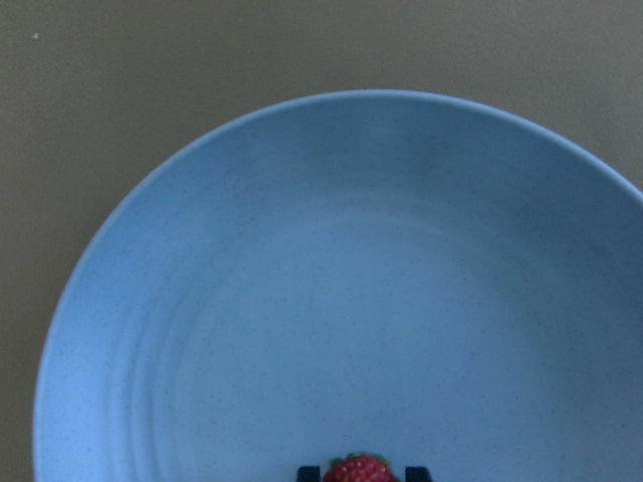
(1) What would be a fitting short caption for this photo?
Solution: Gripper at a red berry-like object over a blue dish
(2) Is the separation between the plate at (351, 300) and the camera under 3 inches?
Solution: Nope.
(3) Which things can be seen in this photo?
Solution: A blue dish, a red strawberry-like object, two dark gripper tips and a brownish-grey surface are in view.
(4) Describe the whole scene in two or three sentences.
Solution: A round blue dish fills most of the view, resting on a plain brownish-grey surface. At the bottom edge, a red, strawberry-like object with a bit of green sits between two dark gripper tips. The rest of the dish looks empty.
